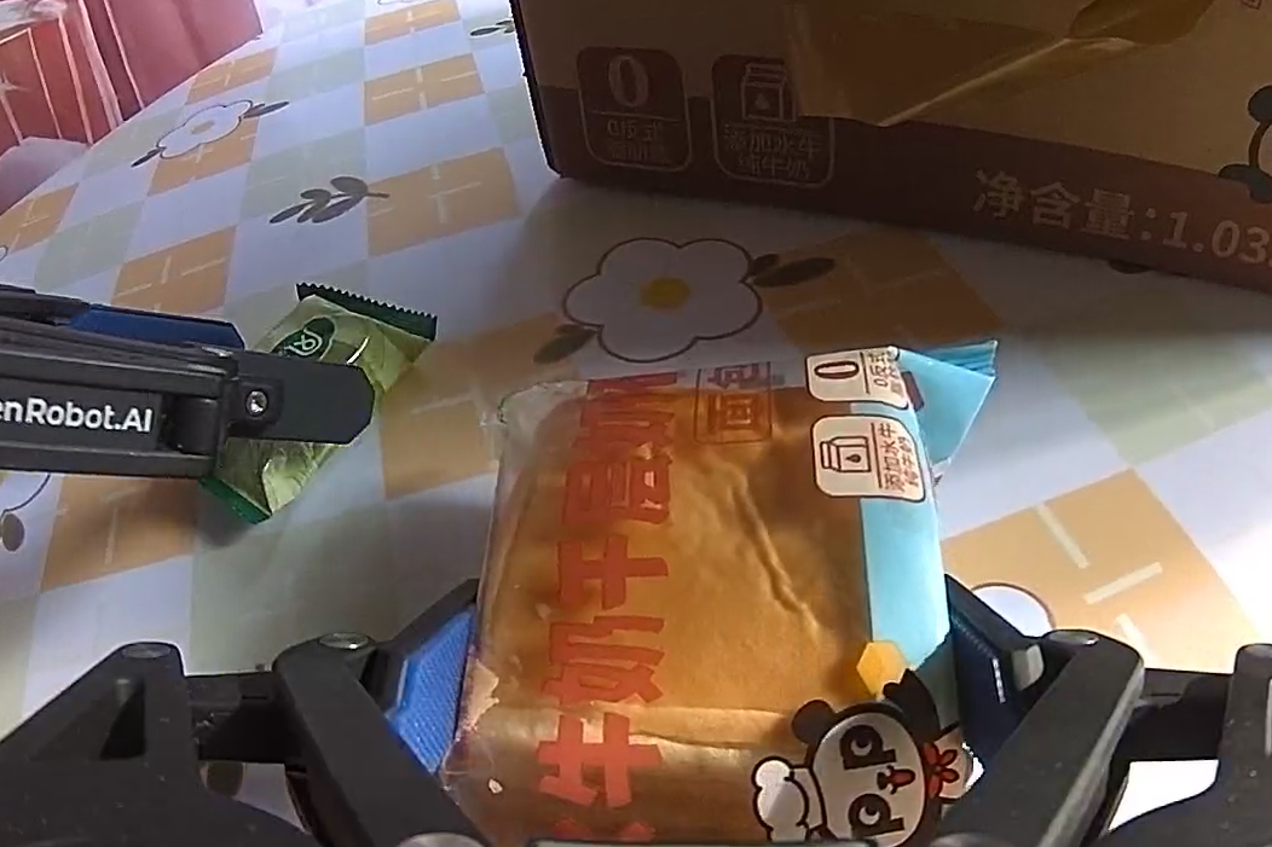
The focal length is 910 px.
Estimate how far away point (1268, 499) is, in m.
0.179
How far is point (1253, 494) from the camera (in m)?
0.181
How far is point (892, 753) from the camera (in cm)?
10.3
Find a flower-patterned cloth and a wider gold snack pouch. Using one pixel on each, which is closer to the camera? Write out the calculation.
Flower-patterned cloth: pixel (1190, 470), depth ≈ 18.9 cm
Wider gold snack pouch: pixel (712, 633), depth ≈ 11.2 cm
Depths: 11.2 < 18.9
Closer to the camera: wider gold snack pouch
